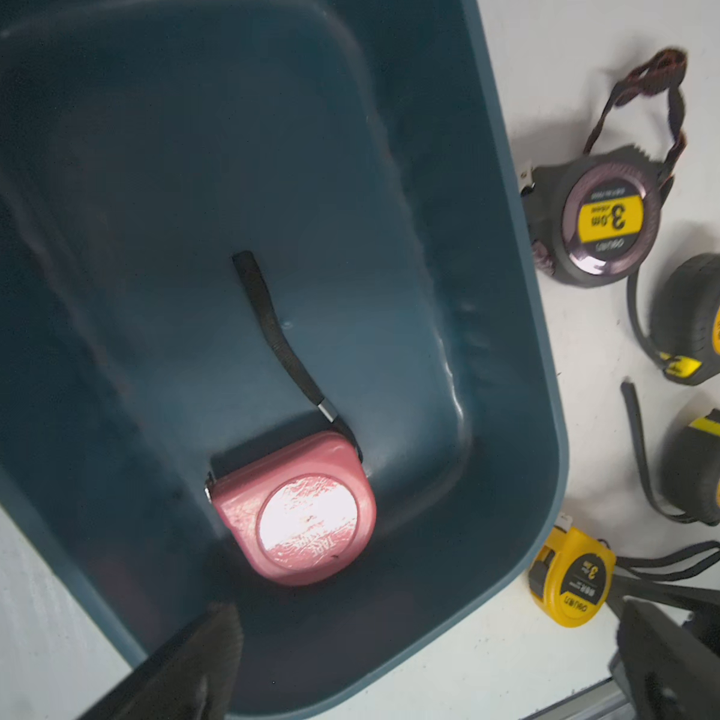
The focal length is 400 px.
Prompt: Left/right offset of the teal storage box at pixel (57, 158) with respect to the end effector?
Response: 11.7 cm to the left.

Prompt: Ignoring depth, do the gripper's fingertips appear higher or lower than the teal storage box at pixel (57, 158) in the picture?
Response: Lower.

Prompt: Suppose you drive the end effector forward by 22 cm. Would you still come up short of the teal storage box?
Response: Nope.

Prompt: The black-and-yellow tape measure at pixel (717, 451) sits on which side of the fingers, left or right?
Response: Right.

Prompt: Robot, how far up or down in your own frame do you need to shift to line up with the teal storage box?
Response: 8.8 cm up.

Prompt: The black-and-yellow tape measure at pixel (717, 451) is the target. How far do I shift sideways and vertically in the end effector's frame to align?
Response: 22.8 cm to the right; 8.6 cm down.

